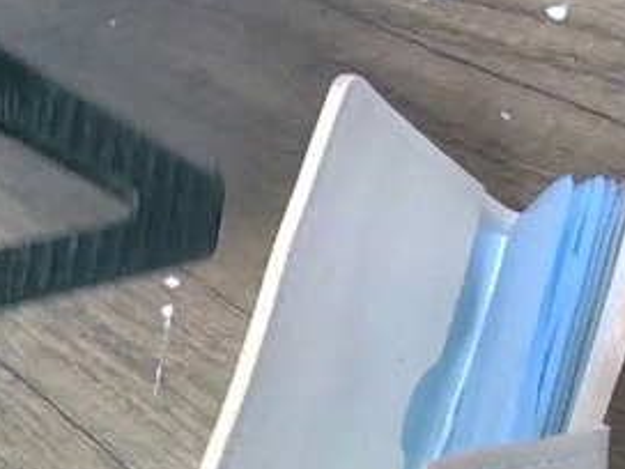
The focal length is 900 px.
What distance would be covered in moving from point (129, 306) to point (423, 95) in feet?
0.334

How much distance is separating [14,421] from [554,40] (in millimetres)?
185

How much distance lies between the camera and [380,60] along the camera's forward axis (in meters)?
0.246

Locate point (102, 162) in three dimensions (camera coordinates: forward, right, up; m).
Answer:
(0.154, -0.035, 0.012)

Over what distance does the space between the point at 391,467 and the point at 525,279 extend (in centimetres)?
4.8

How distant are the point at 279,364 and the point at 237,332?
0.306ft

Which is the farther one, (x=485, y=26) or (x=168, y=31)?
(x=168, y=31)

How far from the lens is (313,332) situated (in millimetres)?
155

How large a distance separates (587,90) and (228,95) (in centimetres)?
10.4

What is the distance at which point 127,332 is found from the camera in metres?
0.257

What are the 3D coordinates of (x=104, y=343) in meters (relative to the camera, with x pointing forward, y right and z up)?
(0.260, -0.059, -0.031)

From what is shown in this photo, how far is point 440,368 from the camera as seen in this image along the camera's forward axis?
0.190 meters

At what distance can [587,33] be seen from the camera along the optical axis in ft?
0.727

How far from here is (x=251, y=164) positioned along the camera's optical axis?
255mm

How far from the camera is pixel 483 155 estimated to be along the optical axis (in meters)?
0.225

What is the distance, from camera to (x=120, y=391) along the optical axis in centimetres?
25.3

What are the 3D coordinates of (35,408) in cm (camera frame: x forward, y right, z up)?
(26.4, -7.9, -5.0)

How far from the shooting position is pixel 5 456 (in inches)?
10.40

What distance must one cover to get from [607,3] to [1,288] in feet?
0.523
